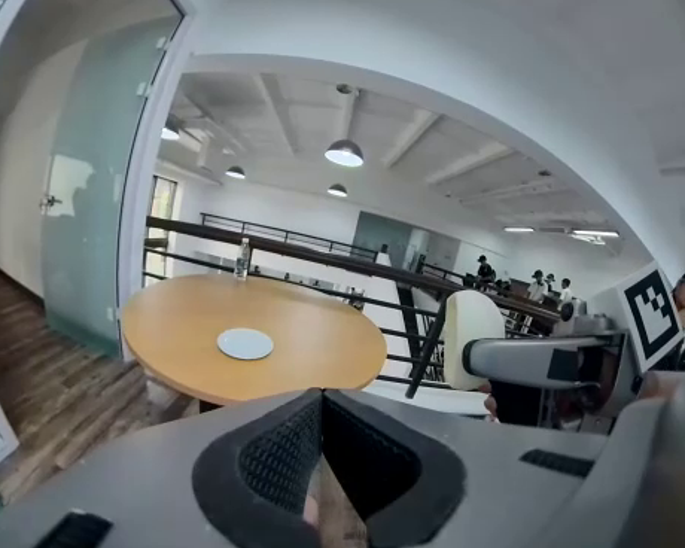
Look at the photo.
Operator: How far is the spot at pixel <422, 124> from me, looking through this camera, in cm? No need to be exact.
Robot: 372 cm
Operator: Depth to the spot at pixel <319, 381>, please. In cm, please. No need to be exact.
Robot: 51 cm
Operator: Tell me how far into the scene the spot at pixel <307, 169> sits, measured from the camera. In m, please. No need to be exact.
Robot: 6.16 m
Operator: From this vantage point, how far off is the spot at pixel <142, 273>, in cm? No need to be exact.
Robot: 115 cm
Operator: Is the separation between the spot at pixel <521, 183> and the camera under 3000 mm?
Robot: no
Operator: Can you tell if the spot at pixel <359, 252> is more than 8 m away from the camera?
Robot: no
